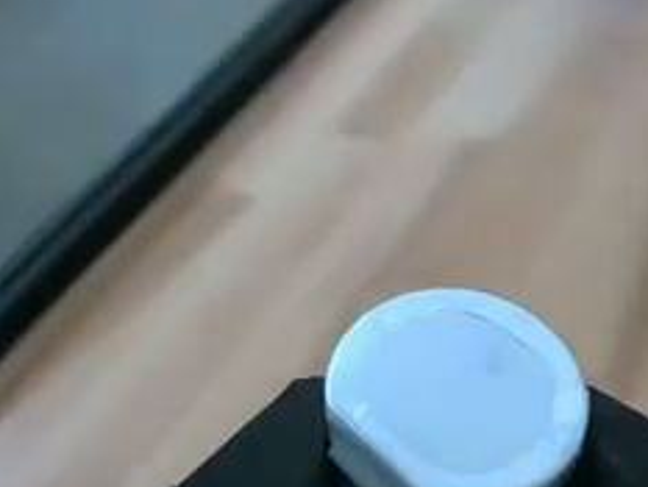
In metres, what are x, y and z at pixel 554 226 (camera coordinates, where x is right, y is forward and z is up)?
(0.094, 0.363, 0.007)

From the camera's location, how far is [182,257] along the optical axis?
0.41m

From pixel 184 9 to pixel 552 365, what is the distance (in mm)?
2409

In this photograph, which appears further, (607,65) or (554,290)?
(607,65)

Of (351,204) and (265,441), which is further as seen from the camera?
(351,204)

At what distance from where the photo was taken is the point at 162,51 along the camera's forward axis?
226.4 centimetres

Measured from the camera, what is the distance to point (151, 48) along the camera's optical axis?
2.29m

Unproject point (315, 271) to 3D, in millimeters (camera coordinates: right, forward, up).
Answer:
(-3, 378, -12)

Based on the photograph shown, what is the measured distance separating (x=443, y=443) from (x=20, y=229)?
1.91 m

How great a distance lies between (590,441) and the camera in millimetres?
89

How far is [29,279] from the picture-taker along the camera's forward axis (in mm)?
396

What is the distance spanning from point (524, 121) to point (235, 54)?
162mm

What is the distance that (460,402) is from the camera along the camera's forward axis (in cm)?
9.0

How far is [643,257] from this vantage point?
34.1cm

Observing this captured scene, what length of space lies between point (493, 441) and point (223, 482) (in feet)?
0.09

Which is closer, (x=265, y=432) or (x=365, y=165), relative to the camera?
(x=265, y=432)

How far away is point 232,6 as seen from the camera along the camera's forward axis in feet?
7.67

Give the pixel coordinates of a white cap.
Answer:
(454, 416)
